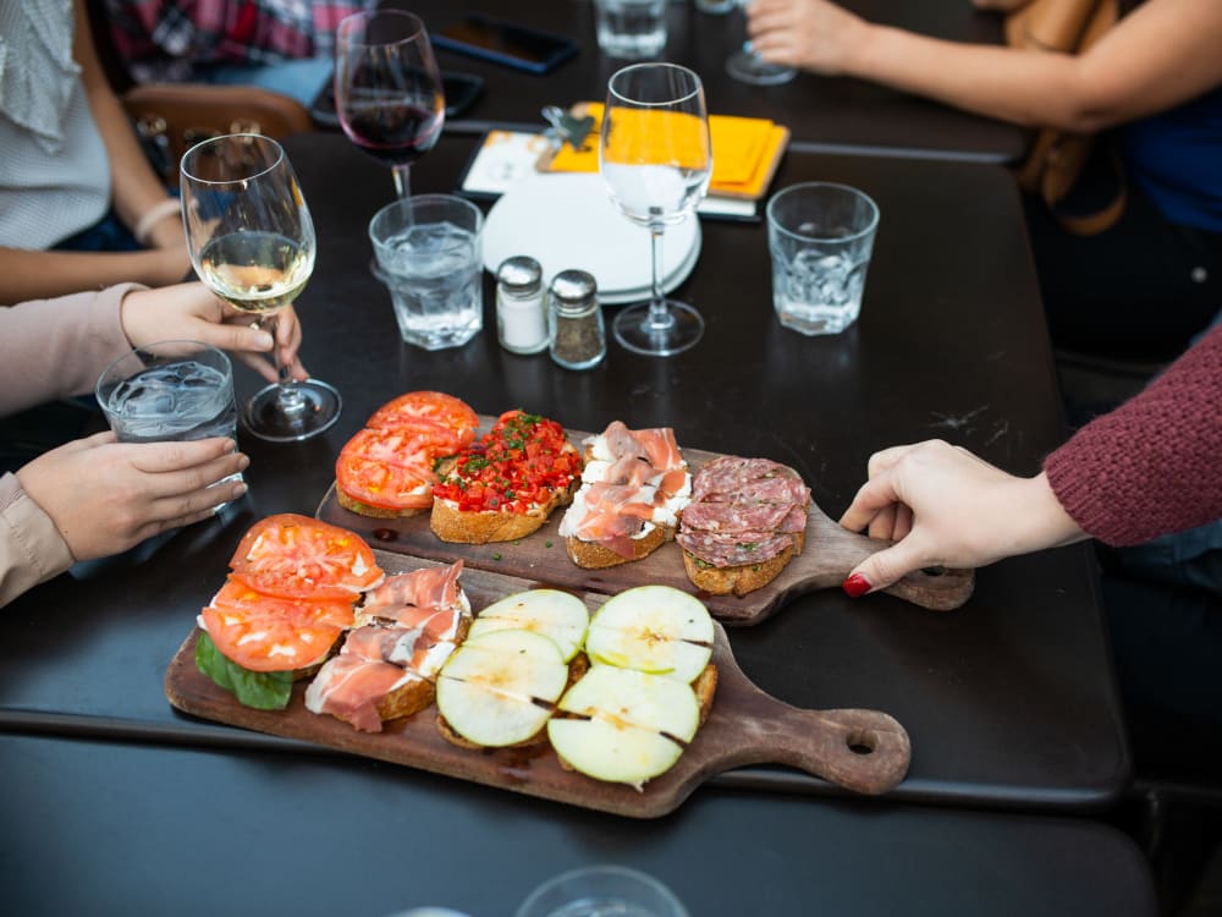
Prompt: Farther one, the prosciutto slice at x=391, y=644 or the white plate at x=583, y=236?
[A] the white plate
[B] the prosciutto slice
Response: [A] the white plate

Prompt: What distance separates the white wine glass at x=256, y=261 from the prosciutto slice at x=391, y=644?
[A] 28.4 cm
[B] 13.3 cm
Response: [A] 28.4 cm

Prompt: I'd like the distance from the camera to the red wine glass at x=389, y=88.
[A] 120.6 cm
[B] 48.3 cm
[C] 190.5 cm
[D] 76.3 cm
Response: [A] 120.6 cm

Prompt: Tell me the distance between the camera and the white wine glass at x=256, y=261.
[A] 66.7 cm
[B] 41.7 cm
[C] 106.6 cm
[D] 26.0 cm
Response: [C] 106.6 cm

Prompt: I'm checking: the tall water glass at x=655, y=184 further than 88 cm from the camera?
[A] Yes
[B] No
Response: [A] Yes

